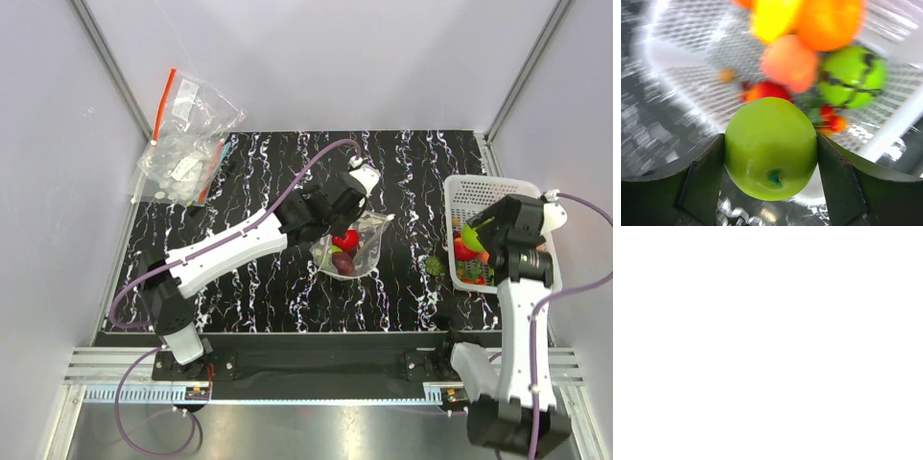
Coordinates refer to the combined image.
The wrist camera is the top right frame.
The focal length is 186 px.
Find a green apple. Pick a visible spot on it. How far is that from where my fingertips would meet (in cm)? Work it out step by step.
Where the fingertips would meet: at (771, 139), depth: about 14.9 cm
Green apple: at (771, 148), depth: about 11.6 cm
Forward = object depth - fingertip depth = 11.6 - 14.9 = -3.3 cm
Right of the fingertips: about 0.0 cm
Down from the fingertips: about 0.2 cm
Distance = sqrt(forward^2 + right^2 + down^2) = sqrt((-3.3)^2 + 0.0^2 + 0.2^2) = 3.3 cm
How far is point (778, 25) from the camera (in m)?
0.240
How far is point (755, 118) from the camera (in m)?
0.124
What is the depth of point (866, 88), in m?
0.206
